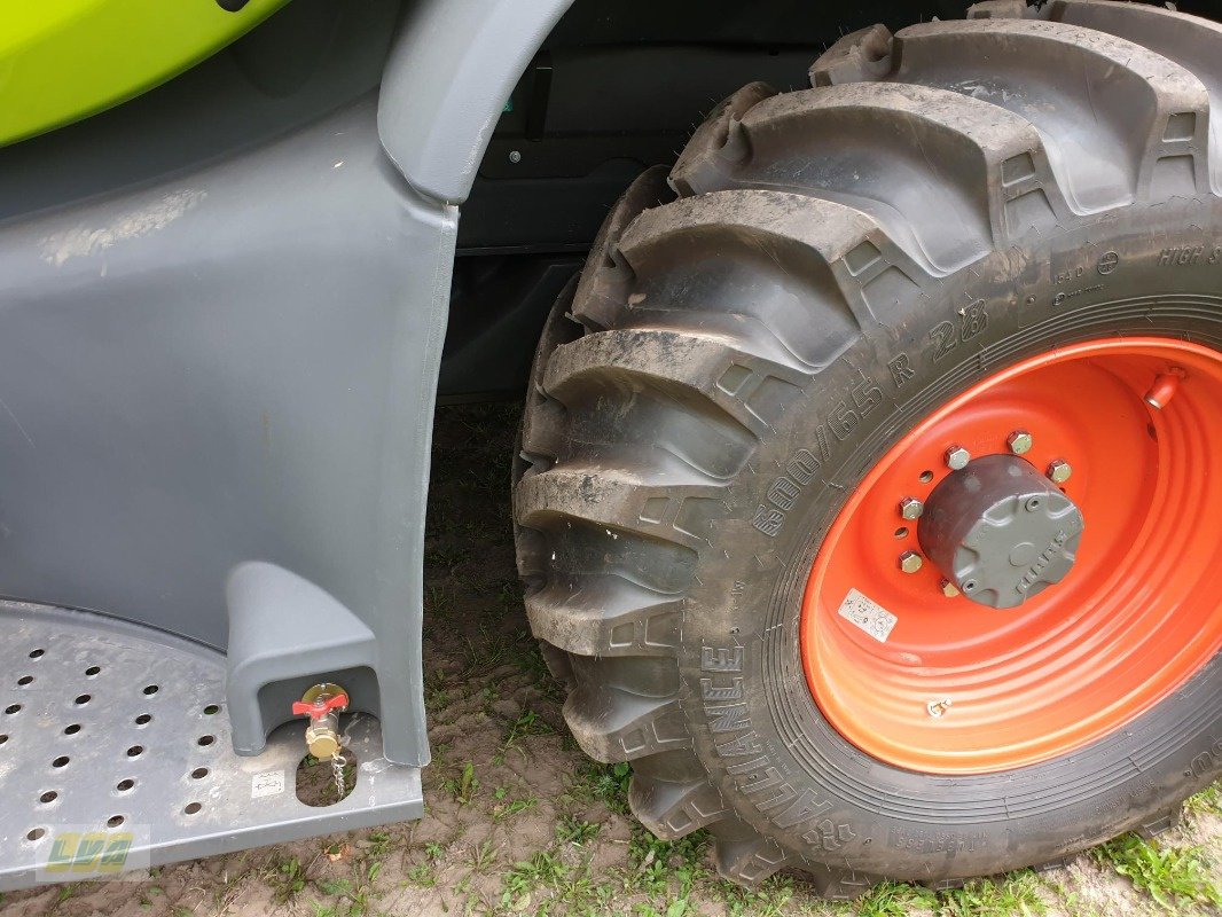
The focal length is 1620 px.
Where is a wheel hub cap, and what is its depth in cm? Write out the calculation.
Position in the image: (1000, 531)
Edge pixels: (924, 512), (1076, 549)
Apparent size = √((1076 - 924)² + (549 - 512)²) = 156 px
Real size ≈ 26.0 cm
Depth = focal length · real size / apparent size = 1620 · 26.0 / 156 = 270.0 cm
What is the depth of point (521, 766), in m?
3.127
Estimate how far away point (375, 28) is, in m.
2.237
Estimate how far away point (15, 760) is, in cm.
244.4
